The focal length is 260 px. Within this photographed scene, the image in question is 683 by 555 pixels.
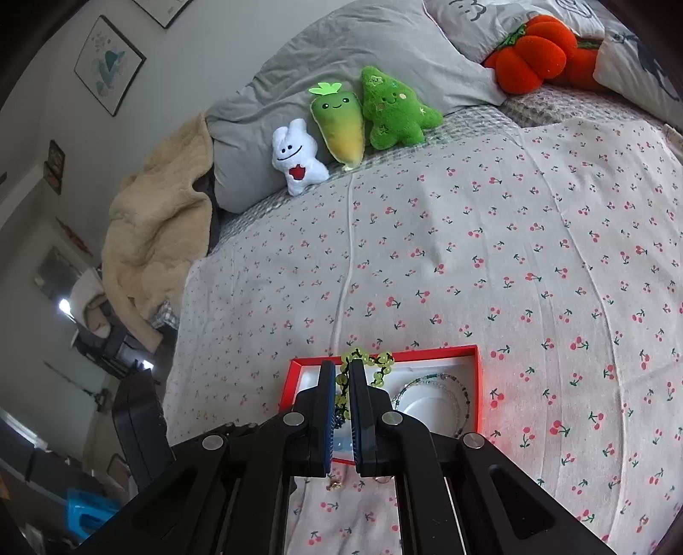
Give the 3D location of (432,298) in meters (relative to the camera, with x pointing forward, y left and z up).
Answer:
(0.261, -0.092, 0.002)

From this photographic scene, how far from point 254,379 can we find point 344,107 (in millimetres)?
547

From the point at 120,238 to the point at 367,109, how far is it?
1.103 m

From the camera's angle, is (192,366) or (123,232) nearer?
(192,366)

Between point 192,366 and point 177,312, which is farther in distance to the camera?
point 177,312

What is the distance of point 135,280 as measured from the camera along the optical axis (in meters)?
0.915

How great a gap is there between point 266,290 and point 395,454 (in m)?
0.419

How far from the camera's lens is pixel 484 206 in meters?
0.284

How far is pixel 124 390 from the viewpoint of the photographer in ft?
0.301

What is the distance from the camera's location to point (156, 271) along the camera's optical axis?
873 mm

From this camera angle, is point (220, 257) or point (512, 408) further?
point (220, 257)

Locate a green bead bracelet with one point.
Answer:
(379, 363)

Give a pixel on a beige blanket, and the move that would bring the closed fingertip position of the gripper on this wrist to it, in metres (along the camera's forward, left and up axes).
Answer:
(149,238), offset (0.662, 0.743, 0.273)

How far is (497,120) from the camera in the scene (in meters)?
0.391

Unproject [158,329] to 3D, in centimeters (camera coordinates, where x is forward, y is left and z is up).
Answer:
(102.9, 88.3, -14.0)

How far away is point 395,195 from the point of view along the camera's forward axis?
0.359m

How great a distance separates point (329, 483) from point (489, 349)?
0.201 metres

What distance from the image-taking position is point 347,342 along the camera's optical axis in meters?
0.300

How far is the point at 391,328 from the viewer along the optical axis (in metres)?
0.276
